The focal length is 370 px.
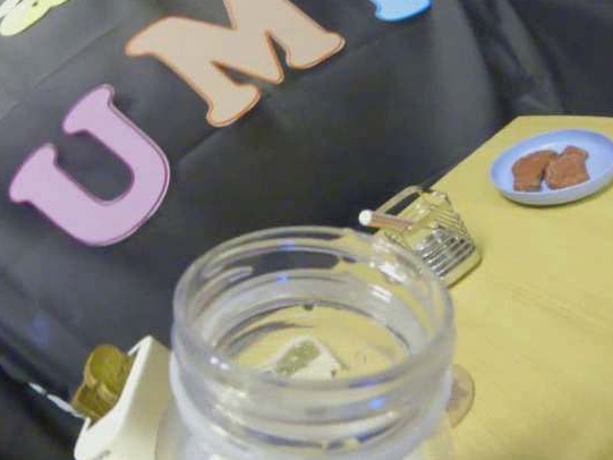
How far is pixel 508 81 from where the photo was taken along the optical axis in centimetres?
72.9

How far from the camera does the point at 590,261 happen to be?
0.29m

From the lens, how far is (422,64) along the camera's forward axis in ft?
2.29

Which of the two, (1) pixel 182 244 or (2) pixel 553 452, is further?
(1) pixel 182 244

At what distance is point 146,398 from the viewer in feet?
1.02

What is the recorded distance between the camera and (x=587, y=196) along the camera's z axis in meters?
0.36

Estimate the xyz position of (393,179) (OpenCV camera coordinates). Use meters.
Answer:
(0.172, -0.121, 0.728)

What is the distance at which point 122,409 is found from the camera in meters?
0.29

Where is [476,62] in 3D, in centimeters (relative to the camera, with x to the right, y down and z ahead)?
(37.5, -47.0, 71.1)

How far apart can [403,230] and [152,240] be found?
0.48m

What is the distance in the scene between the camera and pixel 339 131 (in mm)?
693

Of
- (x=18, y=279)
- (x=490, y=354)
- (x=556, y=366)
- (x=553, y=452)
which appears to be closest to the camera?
(x=553, y=452)

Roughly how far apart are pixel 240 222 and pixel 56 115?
451 millimetres

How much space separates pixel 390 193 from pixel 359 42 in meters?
0.38

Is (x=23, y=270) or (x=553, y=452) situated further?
(x=23, y=270)

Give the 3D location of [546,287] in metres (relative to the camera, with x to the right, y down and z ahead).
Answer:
(0.228, 0.048, 0.297)

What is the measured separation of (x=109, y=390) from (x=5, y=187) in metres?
0.54

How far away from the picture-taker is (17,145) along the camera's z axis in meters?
0.55

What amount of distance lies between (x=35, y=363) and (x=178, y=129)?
2.070ft

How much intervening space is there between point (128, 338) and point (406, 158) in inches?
27.33

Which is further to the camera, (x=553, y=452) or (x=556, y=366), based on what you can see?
(x=556, y=366)

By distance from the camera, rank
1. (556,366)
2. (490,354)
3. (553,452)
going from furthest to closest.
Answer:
1. (490,354)
2. (556,366)
3. (553,452)

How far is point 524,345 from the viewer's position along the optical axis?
25.9 centimetres
